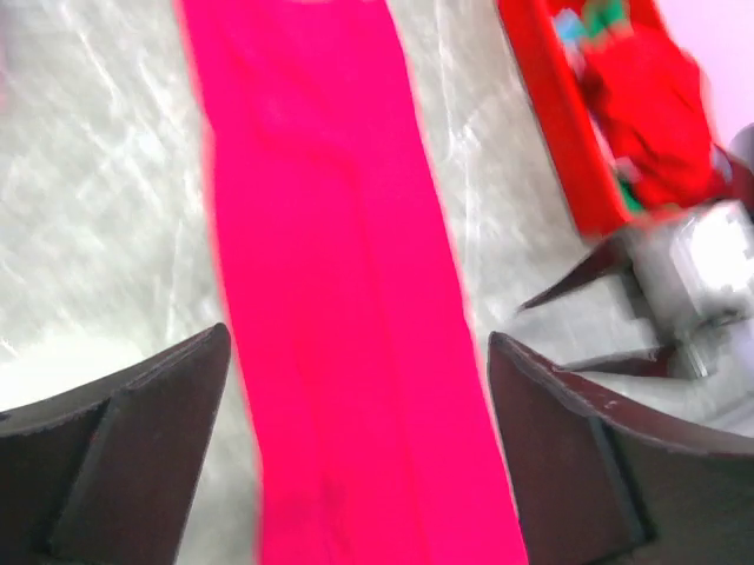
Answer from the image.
Does the crimson cloth near (383,470) lie on the left-hand or right-hand side of the gripper?
right
Give me the depth of the crimson cloth near (383,470).
400 mm
